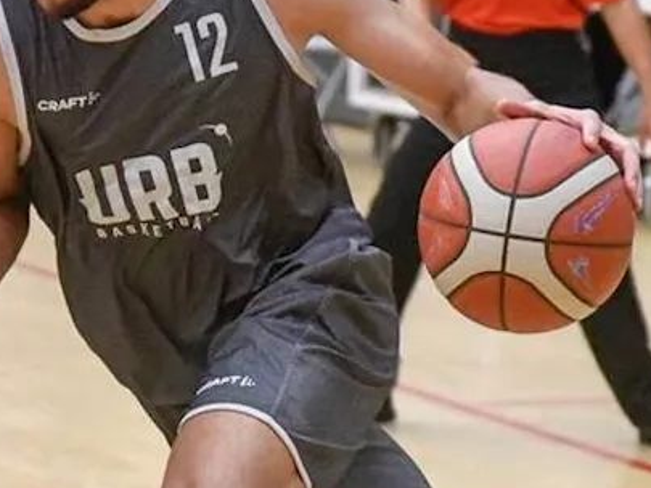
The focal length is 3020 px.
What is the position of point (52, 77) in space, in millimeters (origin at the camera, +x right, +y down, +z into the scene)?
(-376, -229, 4150)

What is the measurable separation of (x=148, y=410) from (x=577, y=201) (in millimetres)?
690

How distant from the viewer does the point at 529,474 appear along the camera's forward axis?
24.6 feet

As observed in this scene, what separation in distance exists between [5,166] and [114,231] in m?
0.20

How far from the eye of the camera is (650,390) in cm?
776

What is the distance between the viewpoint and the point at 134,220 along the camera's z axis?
4179 millimetres

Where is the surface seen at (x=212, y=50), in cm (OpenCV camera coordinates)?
(-15, -27, 416)

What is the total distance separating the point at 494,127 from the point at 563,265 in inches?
11.1

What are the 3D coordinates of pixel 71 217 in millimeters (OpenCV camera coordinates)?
(-356, -37, 4236)

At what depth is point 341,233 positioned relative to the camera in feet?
14.0

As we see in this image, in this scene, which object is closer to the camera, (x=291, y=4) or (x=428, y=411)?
(x=291, y=4)

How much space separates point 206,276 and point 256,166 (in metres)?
0.17

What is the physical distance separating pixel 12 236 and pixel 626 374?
367 centimetres

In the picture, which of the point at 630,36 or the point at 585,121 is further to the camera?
the point at 630,36

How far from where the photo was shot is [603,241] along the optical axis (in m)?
4.43

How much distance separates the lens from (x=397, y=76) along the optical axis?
430cm

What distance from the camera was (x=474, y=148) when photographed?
4.46 metres

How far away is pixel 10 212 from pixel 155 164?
270 millimetres

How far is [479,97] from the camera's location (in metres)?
4.29

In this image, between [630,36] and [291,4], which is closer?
[291,4]

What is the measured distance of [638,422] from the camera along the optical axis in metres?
7.80
